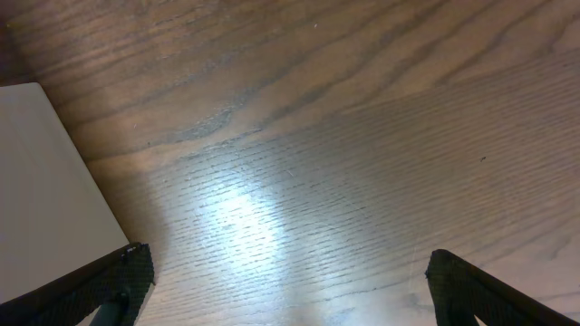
Q1. Taking the white wall near (41, 189) as the reference, how far behind it is pixel (438, 232) in depth, in mm? Answer in JSON.
A1. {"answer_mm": 66}

Q2. Taking pixel (14, 269) as the reference, how far behind it is pixel (461, 44) in depth, in mm? Answer in JSON.
A2. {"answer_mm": 40}

Q3. Taking pixel (118, 46) as the reference, how far behind it is pixel (176, 225) in depth, in mm? Answer in JSON.
A3. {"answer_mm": 49}

Q4. Depth reading at pixel (208, 80), in mm? Answer in JSON.
A4. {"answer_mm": 196}

Q5. How far away does pixel (260, 161) sit from the point where this was shot, in mm? Answer in JSON.
A5. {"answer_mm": 218}

Q6. Judging from the image, how far is pixel (208, 80) from the white wall near (41, 189), in mm? Answer in JSON.
A6. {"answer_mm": 122}

Q7. Give me the direct distance from pixel (14, 269) to pixel (461, 44). (in mm) Answer in JSON.
A7. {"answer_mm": 290}

